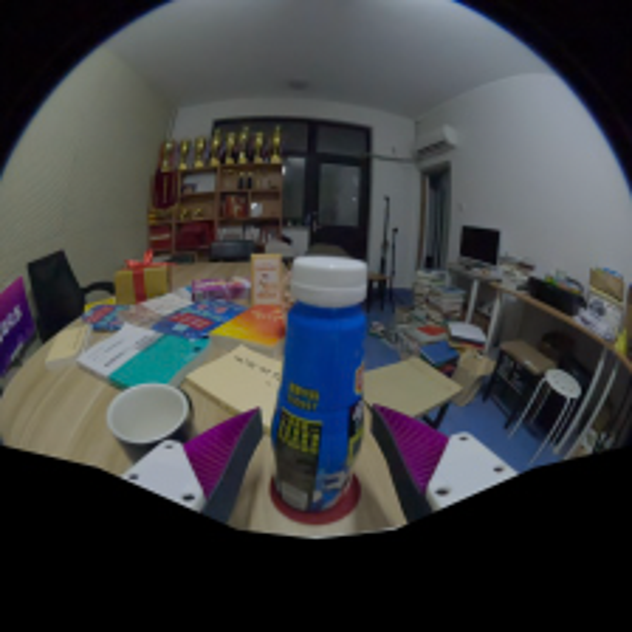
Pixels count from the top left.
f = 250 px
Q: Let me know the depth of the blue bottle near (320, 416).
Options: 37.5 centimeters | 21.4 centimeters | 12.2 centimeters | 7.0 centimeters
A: 12.2 centimeters
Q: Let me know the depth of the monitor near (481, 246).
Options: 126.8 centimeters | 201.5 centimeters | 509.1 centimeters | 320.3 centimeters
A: 201.5 centimeters
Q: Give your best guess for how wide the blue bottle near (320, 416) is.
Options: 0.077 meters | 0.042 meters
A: 0.042 meters
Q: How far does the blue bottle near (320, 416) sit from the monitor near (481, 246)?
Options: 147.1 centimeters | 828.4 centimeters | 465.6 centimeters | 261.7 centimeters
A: 261.7 centimeters
